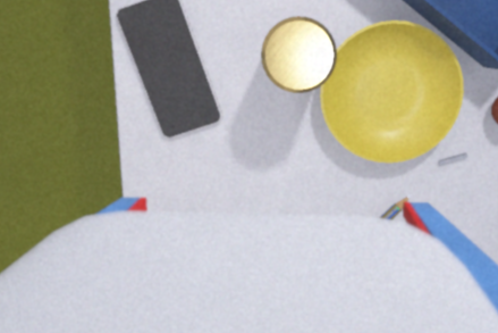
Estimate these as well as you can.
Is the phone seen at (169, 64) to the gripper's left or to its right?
Easy: left.

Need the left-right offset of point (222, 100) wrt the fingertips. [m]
Just about 0.084 m left.

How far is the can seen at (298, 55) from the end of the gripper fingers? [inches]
The can seen at (298, 55) is 9.5 in away.

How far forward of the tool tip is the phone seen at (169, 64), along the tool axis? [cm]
Something like 34.7 cm.

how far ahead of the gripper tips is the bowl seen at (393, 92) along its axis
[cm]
35.9 cm.

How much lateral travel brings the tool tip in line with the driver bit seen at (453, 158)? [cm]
Roughly 18.8 cm right.

